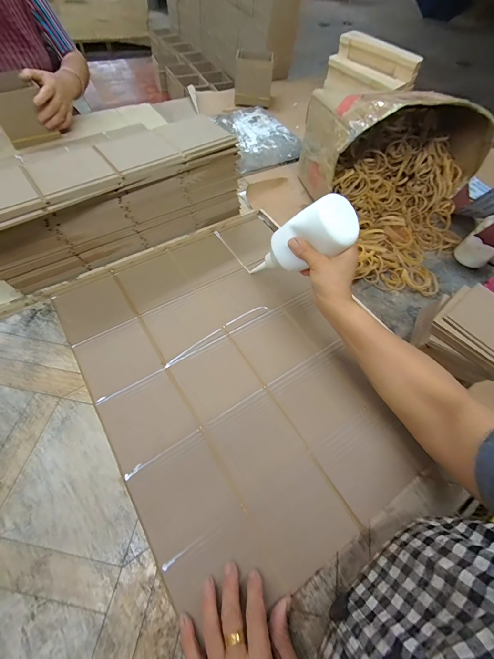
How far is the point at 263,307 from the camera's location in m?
0.50

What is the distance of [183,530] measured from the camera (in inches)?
12.87

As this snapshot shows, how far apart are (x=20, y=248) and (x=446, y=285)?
74.6 centimetres

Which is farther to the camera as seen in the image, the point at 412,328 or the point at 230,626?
the point at 412,328

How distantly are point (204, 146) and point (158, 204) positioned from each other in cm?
12.5

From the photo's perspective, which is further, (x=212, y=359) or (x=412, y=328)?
(x=412, y=328)

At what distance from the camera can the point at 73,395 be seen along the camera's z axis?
16.00 inches

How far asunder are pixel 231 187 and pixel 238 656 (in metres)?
0.65

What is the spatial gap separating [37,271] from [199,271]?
265mm

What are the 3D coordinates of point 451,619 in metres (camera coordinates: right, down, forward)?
(0.140, 0.198, 0.192)

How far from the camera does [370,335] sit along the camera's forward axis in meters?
0.37

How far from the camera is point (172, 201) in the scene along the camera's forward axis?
50.5 cm

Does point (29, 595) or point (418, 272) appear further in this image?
point (418, 272)

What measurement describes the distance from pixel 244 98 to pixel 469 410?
102.9cm

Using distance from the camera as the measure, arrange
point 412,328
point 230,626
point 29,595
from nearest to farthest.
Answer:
1. point 230,626
2. point 29,595
3. point 412,328

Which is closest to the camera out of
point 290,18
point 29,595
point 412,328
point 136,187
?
point 29,595

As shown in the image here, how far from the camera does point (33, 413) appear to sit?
391 mm

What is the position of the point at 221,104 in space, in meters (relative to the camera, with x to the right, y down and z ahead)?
(-0.082, -0.722, 0.899)

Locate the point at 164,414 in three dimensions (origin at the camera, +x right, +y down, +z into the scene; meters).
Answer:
(-0.114, 0.117, 0.389)

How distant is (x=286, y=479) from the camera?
36.9cm

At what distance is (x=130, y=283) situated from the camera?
505mm

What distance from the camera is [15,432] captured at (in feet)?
1.24

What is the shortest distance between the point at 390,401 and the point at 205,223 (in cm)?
47.5
